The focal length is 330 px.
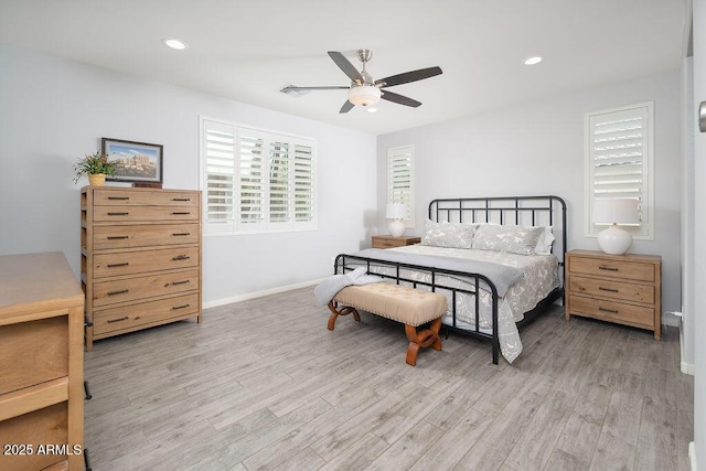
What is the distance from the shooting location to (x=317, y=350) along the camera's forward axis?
2807 mm

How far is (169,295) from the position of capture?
329 centimetres

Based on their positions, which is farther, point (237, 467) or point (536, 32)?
point (536, 32)

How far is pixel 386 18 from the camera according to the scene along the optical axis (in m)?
2.41

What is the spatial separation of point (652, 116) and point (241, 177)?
467cm

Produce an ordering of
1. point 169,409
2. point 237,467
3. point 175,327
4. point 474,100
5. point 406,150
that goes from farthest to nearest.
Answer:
point 406,150
point 474,100
point 175,327
point 169,409
point 237,467

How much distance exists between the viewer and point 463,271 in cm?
270

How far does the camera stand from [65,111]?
3.06m

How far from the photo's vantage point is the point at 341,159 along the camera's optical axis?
5527mm

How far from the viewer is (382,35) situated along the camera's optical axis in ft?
8.66

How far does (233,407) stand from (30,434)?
1158mm

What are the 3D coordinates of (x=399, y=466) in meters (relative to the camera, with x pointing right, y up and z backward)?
(0.22, -1.09, -1.54)

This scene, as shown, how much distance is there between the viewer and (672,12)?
232 cm

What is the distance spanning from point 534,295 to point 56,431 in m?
3.48

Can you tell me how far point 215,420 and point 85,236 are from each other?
2228 mm

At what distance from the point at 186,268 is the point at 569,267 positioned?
4008mm

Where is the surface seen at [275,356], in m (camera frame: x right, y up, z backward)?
(-0.64, -1.00, -2.70)

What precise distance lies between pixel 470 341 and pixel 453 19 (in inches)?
104

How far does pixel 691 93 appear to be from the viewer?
232 cm

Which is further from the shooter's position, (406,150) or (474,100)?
(406,150)

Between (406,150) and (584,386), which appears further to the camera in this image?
(406,150)

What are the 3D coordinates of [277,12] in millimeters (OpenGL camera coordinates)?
(-542, 1600, -2346)

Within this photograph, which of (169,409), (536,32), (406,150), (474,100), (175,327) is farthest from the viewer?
(406,150)
